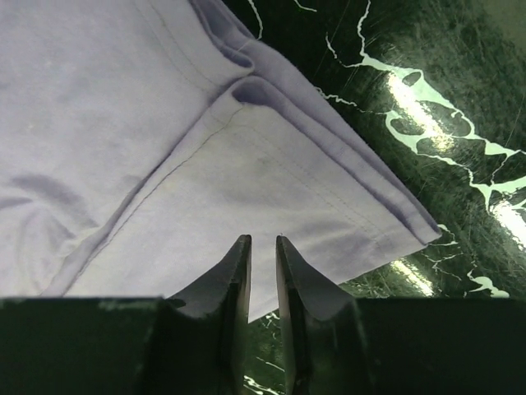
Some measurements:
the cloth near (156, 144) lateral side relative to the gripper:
Left.
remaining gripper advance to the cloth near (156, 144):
4.9 cm.
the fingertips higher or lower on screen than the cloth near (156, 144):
Lower.
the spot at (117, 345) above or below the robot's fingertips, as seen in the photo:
Below.
